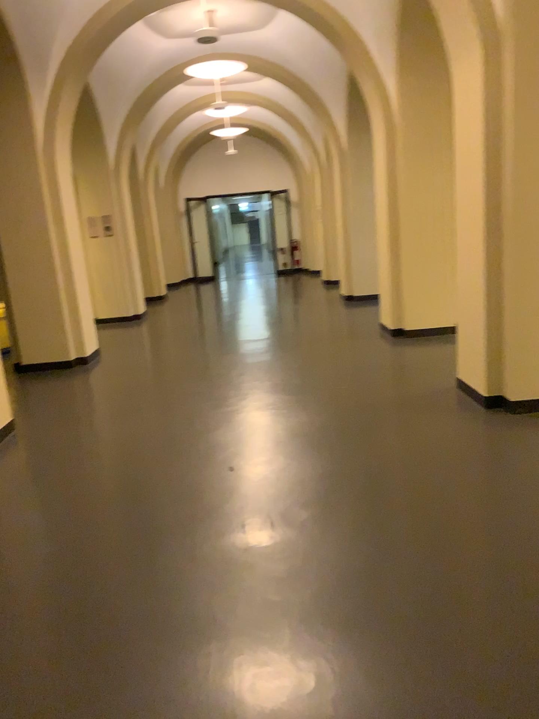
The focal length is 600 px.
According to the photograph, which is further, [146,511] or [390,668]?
[146,511]

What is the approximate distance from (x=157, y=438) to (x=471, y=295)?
7.76 ft

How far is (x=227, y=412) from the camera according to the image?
4.49m

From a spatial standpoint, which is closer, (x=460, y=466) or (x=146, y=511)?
(x=146, y=511)

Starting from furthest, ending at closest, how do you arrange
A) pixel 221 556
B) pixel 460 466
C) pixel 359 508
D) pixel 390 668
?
1. pixel 460 466
2. pixel 359 508
3. pixel 221 556
4. pixel 390 668

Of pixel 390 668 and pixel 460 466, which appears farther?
pixel 460 466

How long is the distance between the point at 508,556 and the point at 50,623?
1790 millimetres

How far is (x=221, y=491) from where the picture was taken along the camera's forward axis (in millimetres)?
3193

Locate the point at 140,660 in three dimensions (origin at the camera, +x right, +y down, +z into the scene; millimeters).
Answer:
(-427, 1028, 1992)

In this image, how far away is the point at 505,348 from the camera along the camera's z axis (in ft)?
13.1

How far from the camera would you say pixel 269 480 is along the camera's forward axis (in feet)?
10.8

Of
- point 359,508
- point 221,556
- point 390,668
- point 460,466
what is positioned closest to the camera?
point 390,668

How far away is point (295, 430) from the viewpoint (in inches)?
158

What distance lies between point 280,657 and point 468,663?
59cm

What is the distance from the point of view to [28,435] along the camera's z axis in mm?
4348

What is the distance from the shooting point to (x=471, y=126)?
387 centimetres

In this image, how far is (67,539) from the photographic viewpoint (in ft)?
9.23

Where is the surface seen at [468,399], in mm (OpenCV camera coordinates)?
(1442, 339, 4293)

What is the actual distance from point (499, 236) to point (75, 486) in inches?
120

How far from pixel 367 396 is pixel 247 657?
279 centimetres

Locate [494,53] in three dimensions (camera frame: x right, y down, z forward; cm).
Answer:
(139, -184, 369)

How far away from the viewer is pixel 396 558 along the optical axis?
2.44 meters

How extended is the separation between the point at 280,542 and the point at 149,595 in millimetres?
618
